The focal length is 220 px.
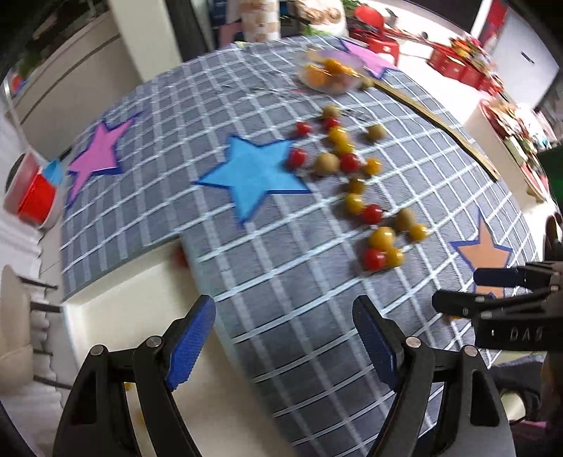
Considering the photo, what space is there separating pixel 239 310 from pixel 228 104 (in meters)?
0.291

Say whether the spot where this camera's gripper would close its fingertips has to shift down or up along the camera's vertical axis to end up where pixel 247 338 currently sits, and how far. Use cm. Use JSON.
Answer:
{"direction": "down", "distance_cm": 5.5}

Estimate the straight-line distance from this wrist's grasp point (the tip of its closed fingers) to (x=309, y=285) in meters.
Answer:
0.070

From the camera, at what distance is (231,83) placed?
303mm

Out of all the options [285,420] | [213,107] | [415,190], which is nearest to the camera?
[285,420]

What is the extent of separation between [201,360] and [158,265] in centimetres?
10.6

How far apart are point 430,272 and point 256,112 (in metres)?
0.303

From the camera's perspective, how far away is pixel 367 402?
15.6cm

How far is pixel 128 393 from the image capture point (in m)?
0.149

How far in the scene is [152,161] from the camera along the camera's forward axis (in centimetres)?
24.8

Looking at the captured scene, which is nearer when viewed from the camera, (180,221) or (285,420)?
(285,420)

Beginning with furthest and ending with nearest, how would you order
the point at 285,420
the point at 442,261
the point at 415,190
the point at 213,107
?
the point at 213,107, the point at 415,190, the point at 442,261, the point at 285,420

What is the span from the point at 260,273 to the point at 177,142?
8.62 inches

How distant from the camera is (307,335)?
181 millimetres

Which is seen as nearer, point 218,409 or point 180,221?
point 218,409

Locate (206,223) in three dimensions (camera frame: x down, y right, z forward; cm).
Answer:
(-1.7, -8.1, 21.7)

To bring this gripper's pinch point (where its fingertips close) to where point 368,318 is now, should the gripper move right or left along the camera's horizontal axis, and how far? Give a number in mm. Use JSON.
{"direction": "right", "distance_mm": 39}

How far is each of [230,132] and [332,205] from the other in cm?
16.6

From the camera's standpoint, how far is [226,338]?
179mm

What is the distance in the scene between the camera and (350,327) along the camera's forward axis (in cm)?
18.2

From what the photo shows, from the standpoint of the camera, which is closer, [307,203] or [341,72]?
[307,203]

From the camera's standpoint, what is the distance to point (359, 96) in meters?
0.288

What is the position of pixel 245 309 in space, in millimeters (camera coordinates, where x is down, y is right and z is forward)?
(64, -35, 189)

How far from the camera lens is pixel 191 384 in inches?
6.33

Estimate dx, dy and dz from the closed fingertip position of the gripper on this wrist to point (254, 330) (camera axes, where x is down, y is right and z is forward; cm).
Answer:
(4.7, -2.6, 5.2)

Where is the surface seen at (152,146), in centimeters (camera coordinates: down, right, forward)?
(-13.9, -19.5, 25.8)

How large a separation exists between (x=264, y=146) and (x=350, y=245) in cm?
15.5
